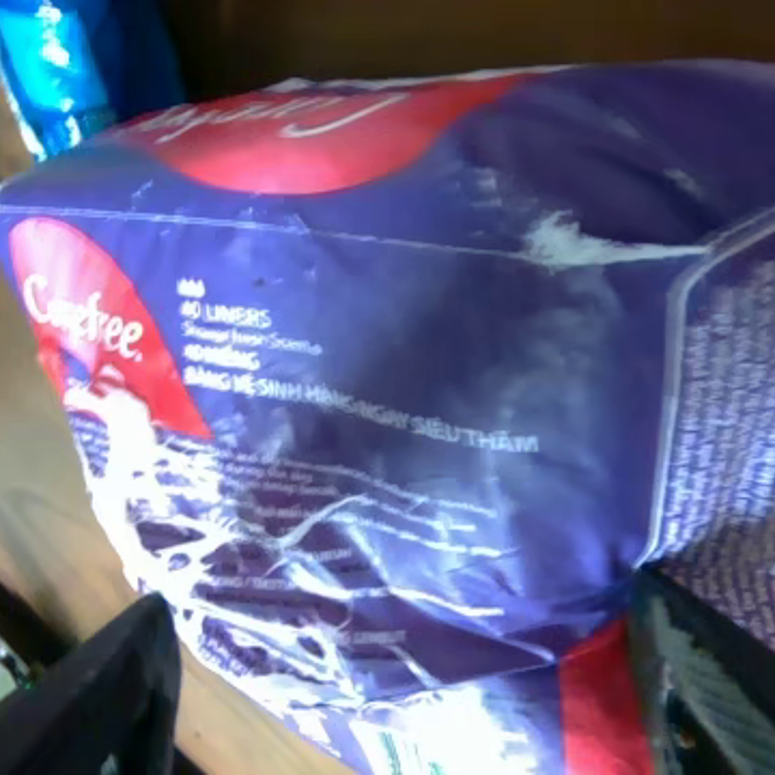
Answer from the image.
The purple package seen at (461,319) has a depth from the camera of 7 cm.
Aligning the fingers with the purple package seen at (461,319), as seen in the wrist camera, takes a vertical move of 5 cm up.
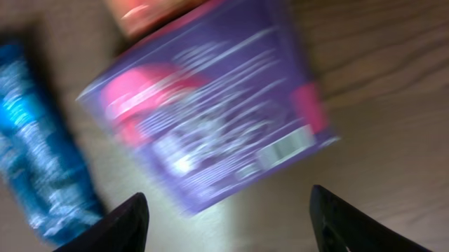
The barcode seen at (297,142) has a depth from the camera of 15 cm.
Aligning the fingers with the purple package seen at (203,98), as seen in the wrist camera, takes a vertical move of 3 cm up.
